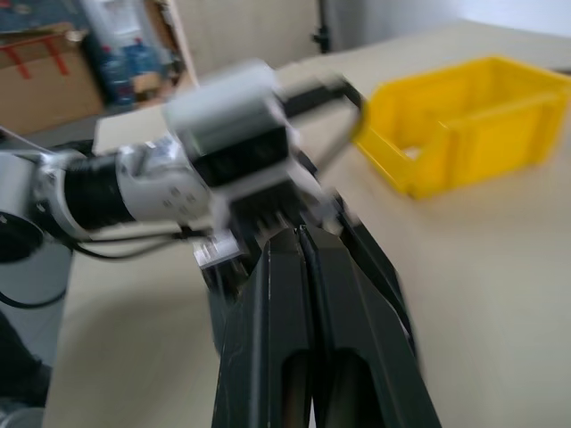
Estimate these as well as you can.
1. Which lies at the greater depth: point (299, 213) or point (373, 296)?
point (299, 213)
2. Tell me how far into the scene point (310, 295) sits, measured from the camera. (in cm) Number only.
6.7
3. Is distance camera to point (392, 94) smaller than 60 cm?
yep
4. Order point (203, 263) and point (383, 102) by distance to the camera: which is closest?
point (203, 263)
